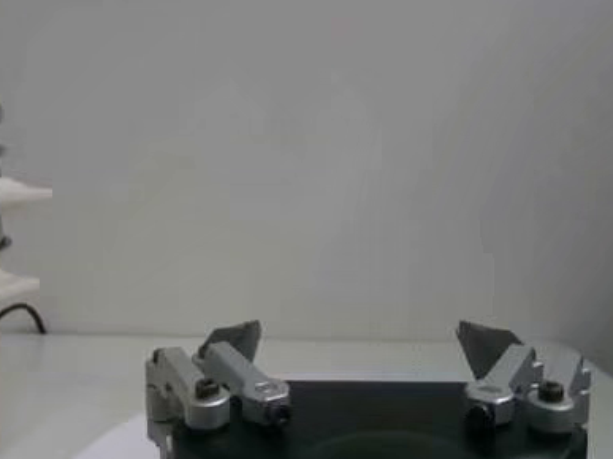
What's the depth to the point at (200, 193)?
641 mm
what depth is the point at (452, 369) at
549 mm
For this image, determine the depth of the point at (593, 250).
619 mm
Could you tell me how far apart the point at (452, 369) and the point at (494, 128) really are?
285 mm
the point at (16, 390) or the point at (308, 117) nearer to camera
The point at (16, 390)
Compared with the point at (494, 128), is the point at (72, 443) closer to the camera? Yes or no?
Yes
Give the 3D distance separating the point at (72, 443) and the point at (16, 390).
138 mm
